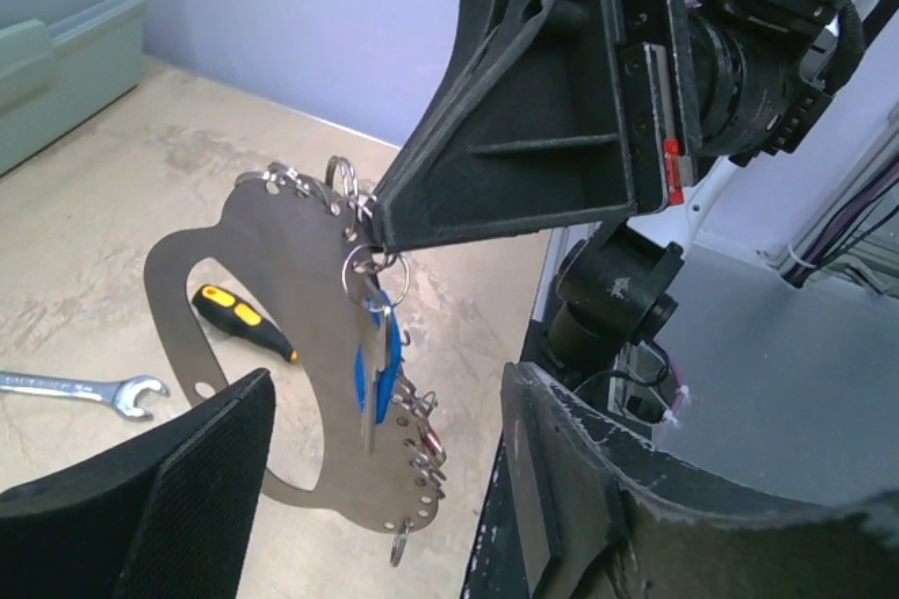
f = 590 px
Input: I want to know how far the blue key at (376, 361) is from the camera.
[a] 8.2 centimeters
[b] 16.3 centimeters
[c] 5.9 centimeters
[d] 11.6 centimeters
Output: b
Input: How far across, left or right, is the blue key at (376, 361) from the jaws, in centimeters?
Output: Left by 0.6 centimeters.
